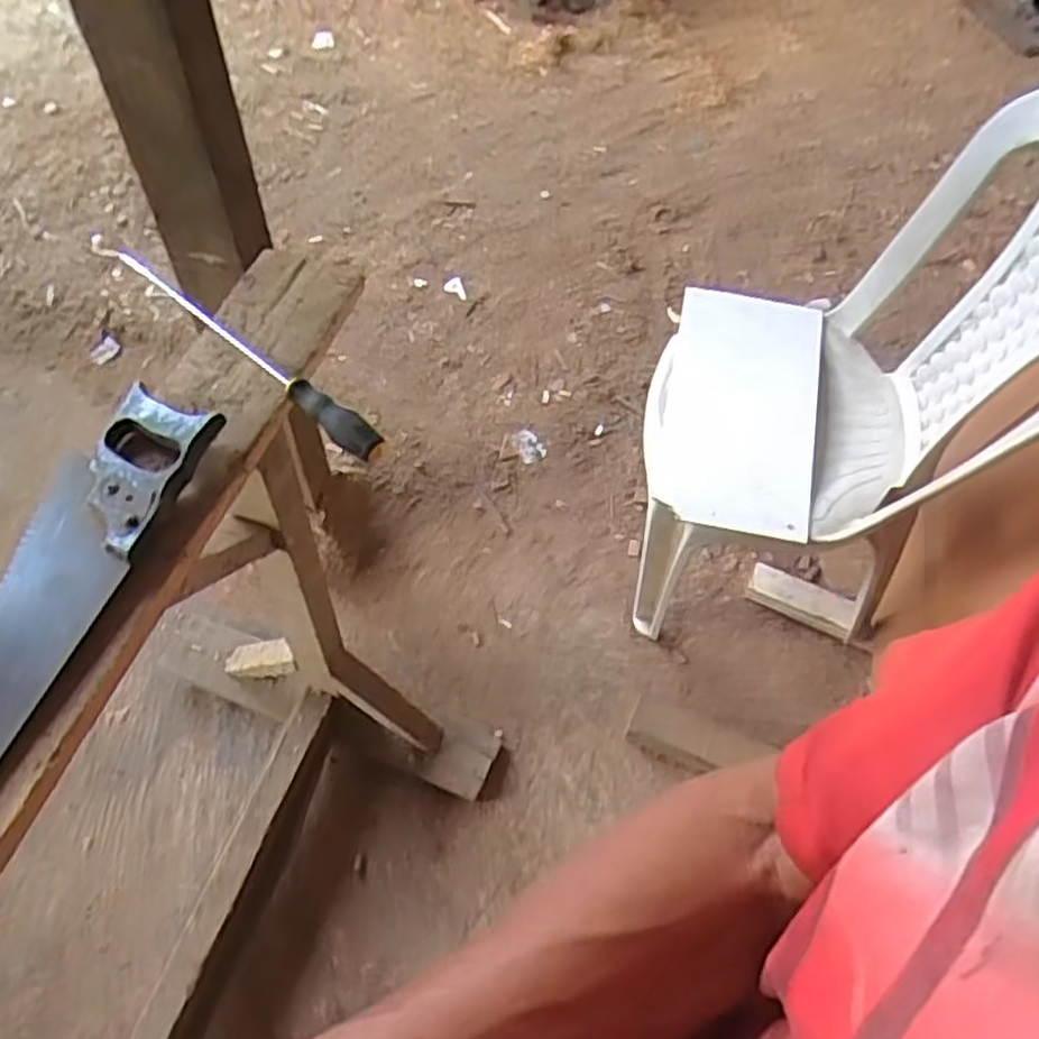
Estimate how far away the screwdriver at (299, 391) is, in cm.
73.4
